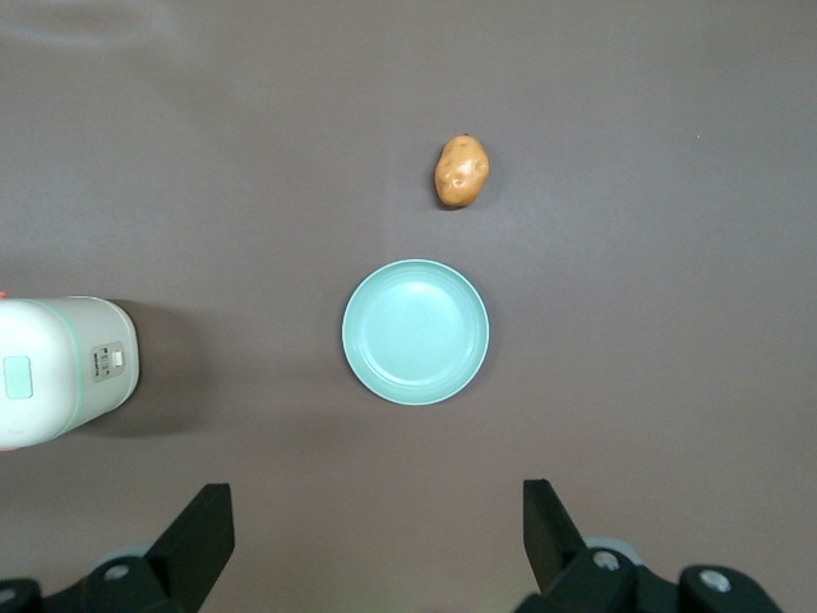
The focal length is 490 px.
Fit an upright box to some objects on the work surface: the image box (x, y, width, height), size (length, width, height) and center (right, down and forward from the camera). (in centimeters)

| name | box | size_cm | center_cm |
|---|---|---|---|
| brown potato | [435, 134, 55, 73] | [8.8, 6.4, 5.2] | [6.9, -17.5, 65.2] |
| light blue plate | [342, 259, 147, 146] | [19.4, 19.3, 1.9] | [1.0, 3.7, 68.1] |

